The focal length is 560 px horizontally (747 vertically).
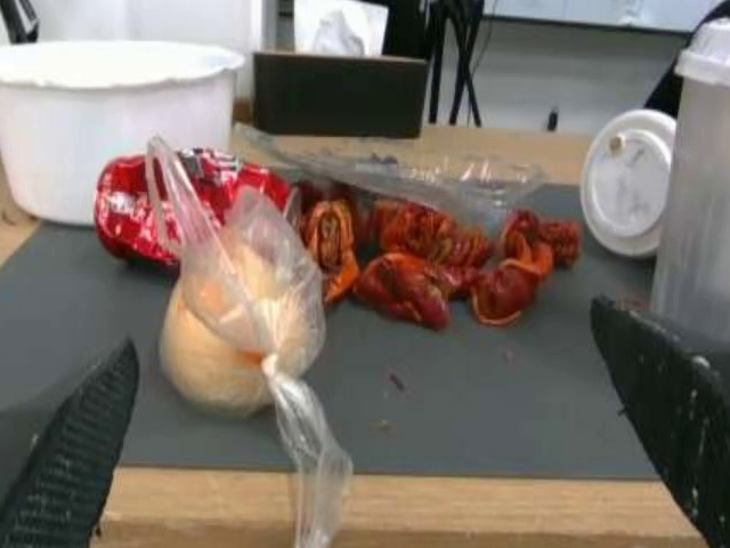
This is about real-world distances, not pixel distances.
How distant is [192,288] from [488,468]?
5.78 inches

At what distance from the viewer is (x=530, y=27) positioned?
280.5cm

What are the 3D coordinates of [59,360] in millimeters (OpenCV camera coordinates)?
(-167, 35, 290)

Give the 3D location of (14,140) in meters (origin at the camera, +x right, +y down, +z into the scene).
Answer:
(-0.266, -0.076, 0.400)

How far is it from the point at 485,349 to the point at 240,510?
0.18m

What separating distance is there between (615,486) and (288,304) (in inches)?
6.41

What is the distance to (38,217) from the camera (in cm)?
42.5

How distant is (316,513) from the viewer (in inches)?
8.32

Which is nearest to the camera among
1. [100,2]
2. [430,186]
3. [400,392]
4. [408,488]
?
[408,488]

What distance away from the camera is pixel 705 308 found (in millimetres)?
323

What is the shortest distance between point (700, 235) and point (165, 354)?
0.939 feet

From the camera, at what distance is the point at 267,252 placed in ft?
0.90

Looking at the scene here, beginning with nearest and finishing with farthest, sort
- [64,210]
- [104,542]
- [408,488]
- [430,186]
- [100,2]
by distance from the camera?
1. [104,542]
2. [408,488]
3. [430,186]
4. [64,210]
5. [100,2]

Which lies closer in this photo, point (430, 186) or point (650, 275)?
point (430, 186)

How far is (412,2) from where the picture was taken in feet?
7.81

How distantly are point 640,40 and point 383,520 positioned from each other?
3117mm

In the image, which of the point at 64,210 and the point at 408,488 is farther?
the point at 64,210

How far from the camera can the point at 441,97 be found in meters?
2.64

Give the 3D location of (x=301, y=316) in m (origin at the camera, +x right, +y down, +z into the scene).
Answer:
(-0.032, 0.016, 0.274)

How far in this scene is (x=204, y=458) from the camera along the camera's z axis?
246mm

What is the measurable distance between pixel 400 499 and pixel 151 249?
215mm

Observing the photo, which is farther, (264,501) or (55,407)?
(264,501)

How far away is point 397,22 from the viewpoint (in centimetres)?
249.6
